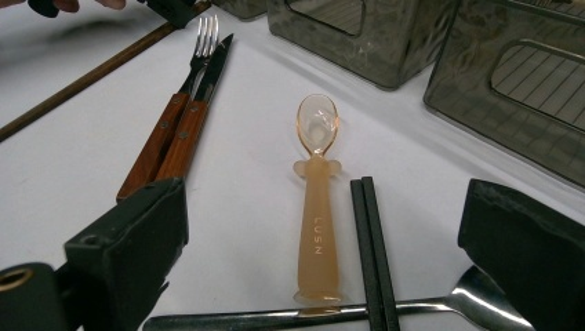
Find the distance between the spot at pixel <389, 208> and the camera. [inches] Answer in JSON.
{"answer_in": 6.4}
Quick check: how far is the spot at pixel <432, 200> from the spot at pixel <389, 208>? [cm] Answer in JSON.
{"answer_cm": 2.4}
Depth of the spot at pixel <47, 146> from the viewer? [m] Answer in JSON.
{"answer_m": 0.211}
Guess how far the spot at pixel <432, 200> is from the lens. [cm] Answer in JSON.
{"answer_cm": 16.3}
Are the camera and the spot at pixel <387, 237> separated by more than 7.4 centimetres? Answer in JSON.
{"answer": true}
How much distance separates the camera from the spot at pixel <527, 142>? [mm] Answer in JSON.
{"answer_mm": 170}
